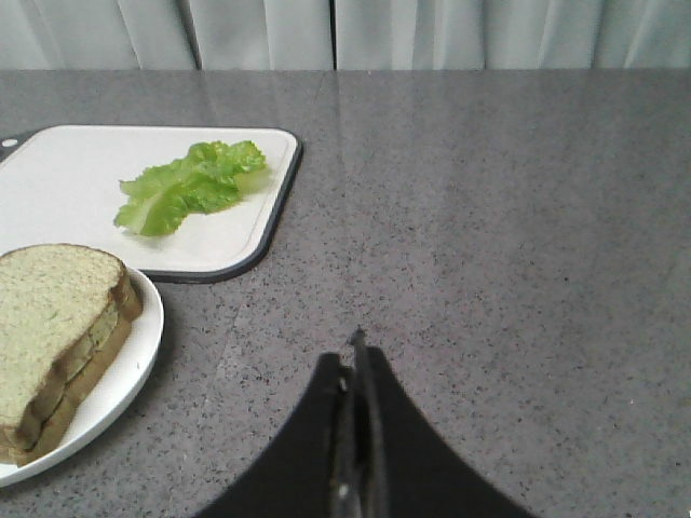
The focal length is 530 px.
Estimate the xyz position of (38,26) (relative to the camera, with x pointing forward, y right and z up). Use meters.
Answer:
(0.745, -0.422, 0.306)

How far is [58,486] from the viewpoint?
28.9 centimetres

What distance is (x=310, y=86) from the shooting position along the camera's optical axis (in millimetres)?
694

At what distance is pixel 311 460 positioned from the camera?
0.07 m

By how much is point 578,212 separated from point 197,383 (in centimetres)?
33.5

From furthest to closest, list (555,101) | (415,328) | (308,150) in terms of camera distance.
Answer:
(555,101) > (308,150) > (415,328)

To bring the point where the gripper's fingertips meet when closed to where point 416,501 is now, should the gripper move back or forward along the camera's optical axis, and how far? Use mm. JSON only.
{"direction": "back", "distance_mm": 54}

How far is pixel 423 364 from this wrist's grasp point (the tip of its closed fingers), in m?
0.23

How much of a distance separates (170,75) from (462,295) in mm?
562

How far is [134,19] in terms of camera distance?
2.376 ft

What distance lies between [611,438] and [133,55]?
29.36 inches

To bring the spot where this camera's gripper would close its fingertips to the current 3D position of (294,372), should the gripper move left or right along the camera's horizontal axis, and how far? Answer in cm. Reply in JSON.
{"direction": "left", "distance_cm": 3.3}

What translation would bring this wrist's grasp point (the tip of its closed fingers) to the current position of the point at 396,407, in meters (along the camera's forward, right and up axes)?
(-0.029, 0.006, 0.006)

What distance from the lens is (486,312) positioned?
1.217ft

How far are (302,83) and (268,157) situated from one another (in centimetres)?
20.6

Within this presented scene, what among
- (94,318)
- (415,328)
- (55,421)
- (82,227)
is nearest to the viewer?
(55,421)

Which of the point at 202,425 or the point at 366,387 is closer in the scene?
the point at 366,387

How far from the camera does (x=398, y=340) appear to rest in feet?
1.17

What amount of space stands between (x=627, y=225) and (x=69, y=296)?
42.3 cm

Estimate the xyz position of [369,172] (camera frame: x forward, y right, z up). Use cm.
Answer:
(52.2, 2.7, 7.3)

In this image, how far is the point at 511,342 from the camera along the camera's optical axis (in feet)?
1.15

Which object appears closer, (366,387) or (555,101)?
(366,387)

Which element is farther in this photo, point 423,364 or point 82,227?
point 82,227

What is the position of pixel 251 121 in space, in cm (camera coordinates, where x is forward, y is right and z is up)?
(62.2, -10.6, 14.6)

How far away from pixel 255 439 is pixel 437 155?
34.2 cm

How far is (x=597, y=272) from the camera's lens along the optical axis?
1.302ft

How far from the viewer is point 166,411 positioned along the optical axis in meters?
0.32
